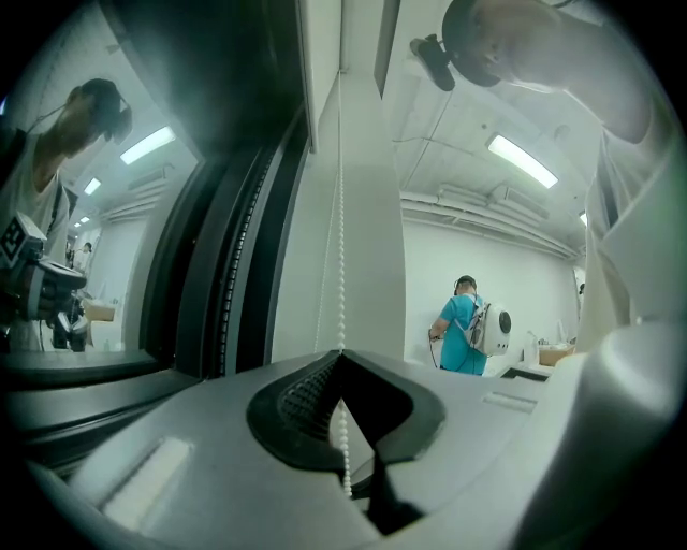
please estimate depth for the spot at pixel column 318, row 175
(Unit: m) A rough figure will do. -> 0.35 m
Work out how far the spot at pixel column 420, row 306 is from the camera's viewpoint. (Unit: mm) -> 1901 mm
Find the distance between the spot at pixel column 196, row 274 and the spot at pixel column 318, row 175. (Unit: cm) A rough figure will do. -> 32 cm
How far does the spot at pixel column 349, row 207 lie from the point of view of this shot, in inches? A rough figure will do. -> 13 in
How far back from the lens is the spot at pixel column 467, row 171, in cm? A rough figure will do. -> 153 cm
